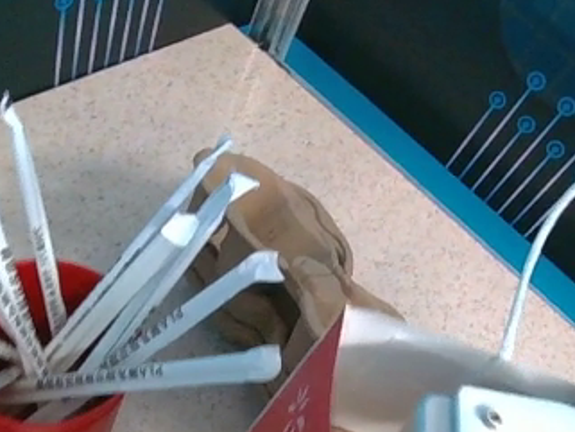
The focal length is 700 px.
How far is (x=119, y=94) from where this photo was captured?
0.646 metres

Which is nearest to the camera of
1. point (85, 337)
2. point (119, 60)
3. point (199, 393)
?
point (85, 337)

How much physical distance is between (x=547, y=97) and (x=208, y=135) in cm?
31.6

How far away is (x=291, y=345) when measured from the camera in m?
0.405

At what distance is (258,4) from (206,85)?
0.479ft

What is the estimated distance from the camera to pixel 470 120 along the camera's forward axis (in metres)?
0.722

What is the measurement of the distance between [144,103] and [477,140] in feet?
1.101

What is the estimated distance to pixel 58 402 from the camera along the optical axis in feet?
1.209

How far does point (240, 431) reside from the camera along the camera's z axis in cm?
47.3

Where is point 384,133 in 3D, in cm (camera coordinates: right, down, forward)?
(10.4, -8.7, 76.3)

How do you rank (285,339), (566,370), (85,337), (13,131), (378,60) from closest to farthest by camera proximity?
(13,131) < (85,337) < (285,339) < (566,370) < (378,60)

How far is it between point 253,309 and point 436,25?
0.395 metres

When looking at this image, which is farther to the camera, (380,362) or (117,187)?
(117,187)

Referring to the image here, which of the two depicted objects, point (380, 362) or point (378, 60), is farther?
point (378, 60)

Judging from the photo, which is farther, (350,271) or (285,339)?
(350,271)

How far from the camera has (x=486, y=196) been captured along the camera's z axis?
74.5 cm

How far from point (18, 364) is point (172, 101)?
1.120 ft

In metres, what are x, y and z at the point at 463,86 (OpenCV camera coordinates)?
(0.175, -0.127, 0.712)

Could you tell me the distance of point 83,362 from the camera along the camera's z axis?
1.275 ft

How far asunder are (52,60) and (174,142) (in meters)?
0.121

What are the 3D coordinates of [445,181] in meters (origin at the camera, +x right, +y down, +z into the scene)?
(0.166, -0.035, 0.743)

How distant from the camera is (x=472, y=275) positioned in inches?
25.80

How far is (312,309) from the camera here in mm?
389
